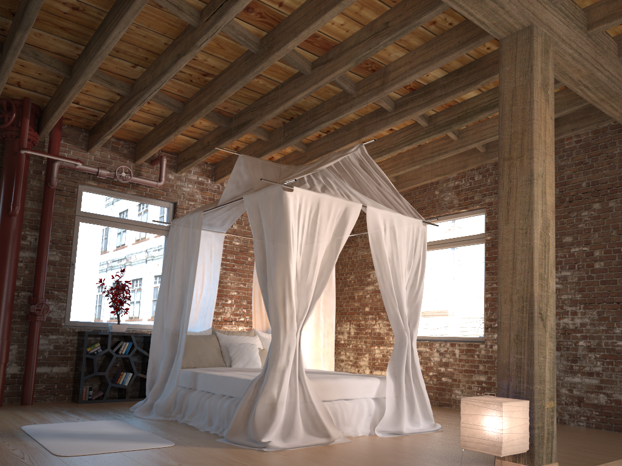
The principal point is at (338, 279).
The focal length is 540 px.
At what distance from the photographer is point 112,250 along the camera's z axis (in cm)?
697

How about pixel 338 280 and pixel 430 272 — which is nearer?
pixel 430 272

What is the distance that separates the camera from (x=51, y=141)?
629cm

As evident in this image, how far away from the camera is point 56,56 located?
16.9ft

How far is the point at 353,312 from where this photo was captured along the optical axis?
8.84m

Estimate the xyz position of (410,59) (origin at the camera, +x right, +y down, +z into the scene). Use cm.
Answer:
(67, -207, 503)

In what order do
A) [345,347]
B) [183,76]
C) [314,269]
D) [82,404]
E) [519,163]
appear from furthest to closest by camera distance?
[345,347] → [82,404] → [183,76] → [314,269] → [519,163]

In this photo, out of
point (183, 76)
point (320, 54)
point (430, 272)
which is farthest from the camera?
point (430, 272)

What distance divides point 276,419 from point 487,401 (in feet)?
5.29

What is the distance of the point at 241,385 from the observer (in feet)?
15.2

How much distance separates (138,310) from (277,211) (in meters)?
3.60

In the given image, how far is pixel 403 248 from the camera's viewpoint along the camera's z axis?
524 centimetres

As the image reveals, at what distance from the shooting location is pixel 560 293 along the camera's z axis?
618 cm

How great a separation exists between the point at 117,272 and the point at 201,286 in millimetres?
1306

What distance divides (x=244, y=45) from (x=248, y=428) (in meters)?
3.30

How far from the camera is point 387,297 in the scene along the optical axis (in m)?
5.16

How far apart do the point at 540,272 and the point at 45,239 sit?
5386 mm

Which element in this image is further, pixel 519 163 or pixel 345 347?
pixel 345 347

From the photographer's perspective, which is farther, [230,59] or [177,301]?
[177,301]

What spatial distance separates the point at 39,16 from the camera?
4.56m

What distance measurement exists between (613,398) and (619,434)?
362 mm

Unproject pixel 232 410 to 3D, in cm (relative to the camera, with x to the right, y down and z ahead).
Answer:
(-89, 111, 455)

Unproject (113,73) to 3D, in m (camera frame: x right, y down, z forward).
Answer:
(-2.29, -2.09, 5.45)
